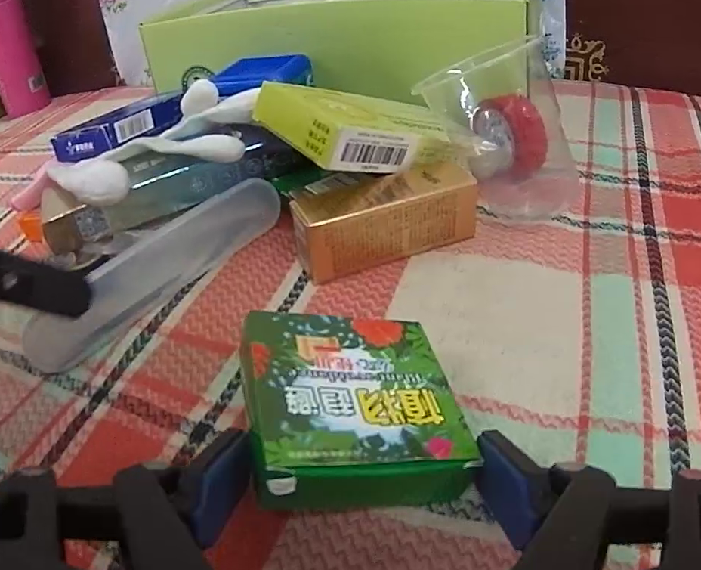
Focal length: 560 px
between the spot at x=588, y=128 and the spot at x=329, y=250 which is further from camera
The spot at x=588, y=128
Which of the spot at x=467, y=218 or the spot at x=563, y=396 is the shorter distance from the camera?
The spot at x=563, y=396
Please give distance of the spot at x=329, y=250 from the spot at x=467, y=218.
About 6.6 centimeters
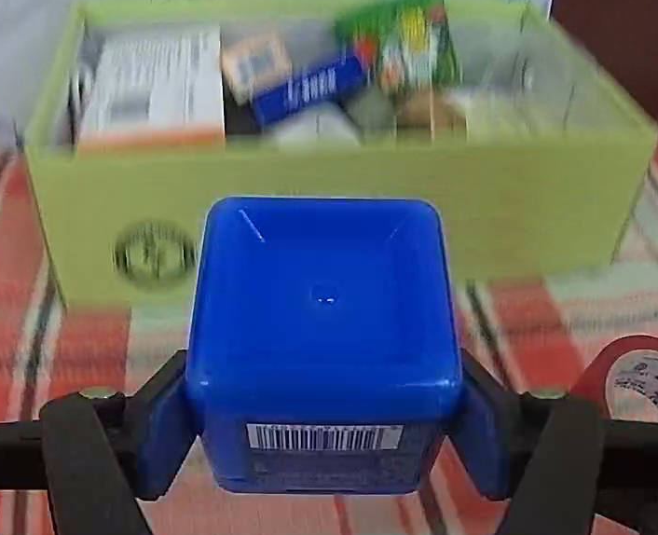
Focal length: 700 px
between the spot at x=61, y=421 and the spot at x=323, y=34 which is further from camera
The spot at x=323, y=34
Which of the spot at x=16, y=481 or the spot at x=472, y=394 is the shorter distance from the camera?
The spot at x=16, y=481
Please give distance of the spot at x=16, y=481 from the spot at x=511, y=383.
About 24.7 centimeters
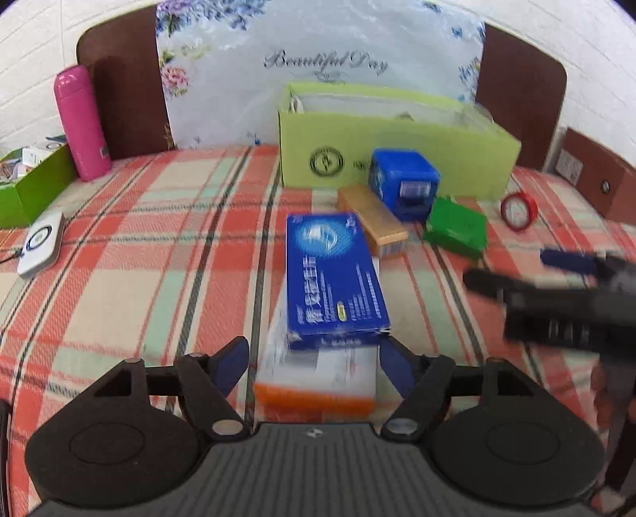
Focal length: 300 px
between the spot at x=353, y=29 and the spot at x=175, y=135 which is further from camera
The spot at x=175, y=135
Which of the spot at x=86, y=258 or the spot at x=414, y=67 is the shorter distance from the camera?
The spot at x=86, y=258
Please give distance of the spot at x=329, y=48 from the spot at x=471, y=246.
About 32.0 centimeters
